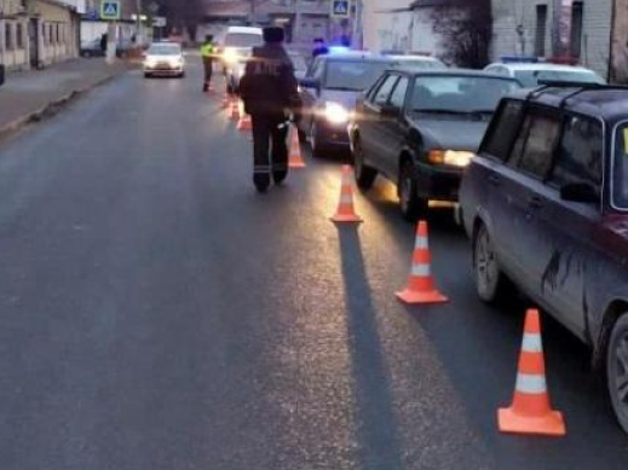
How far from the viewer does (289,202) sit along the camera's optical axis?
1239cm

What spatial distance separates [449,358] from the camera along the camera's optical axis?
21.5 ft

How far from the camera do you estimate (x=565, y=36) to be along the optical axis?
64.2 feet

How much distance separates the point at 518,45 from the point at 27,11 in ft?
86.2

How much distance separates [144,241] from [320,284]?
2201mm

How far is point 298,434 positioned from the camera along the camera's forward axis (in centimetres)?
523

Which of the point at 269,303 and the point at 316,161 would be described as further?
the point at 316,161

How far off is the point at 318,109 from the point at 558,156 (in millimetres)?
10412

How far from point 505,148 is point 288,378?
102 inches

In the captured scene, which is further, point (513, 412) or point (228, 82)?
point (228, 82)

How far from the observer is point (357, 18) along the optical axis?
60.8 meters

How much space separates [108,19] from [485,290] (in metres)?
54.1

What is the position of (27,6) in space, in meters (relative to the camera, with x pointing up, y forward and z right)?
(10.80, 53.74, -13.54)

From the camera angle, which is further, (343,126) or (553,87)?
(343,126)

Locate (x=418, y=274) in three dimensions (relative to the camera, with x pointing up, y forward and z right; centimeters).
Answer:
(-27, 792, 71)

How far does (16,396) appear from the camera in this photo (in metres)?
5.67

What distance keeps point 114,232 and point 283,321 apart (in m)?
3.54

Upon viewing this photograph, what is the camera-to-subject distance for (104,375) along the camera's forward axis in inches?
238

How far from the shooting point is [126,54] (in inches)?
2884

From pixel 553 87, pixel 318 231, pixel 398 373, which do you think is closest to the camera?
pixel 398 373

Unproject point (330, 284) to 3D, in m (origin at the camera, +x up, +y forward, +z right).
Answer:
(-0.36, 8.38, 0.12)

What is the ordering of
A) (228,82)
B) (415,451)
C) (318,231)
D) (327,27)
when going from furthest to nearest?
(327,27), (228,82), (318,231), (415,451)

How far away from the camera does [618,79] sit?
29.1 m
